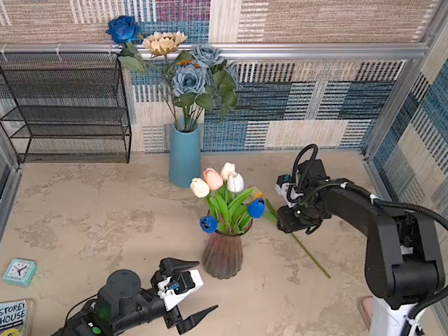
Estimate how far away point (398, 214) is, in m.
0.590
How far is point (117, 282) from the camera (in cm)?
61.5
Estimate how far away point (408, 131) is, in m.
1.087
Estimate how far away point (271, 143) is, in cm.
127.5
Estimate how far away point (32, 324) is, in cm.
87.6
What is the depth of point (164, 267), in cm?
72.4
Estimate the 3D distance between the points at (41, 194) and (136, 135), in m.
0.353
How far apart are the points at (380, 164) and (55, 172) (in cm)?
107.8
